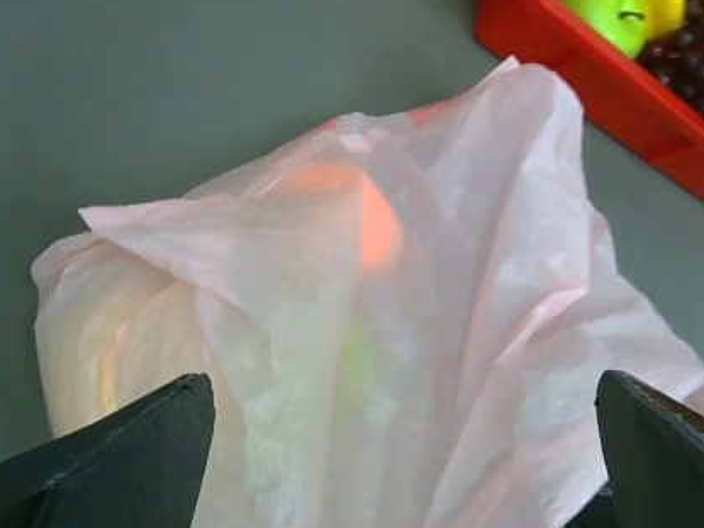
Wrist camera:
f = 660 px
The distance from the camera to the surface at (73, 165) is thirty-three centimetres.
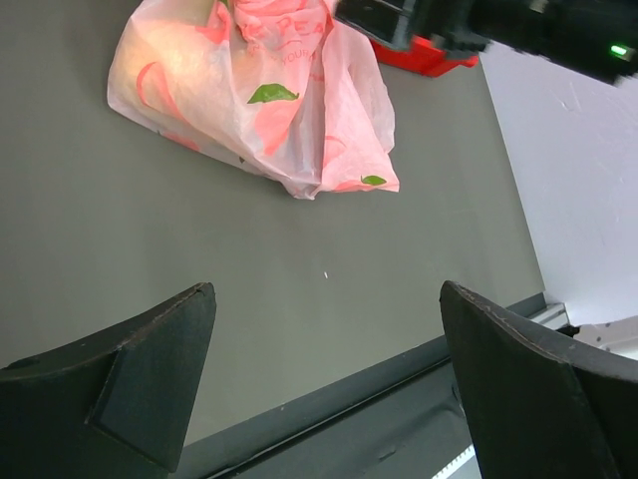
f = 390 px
The distance from the camera to the surface at (405, 84) is sixty-four centimetres.
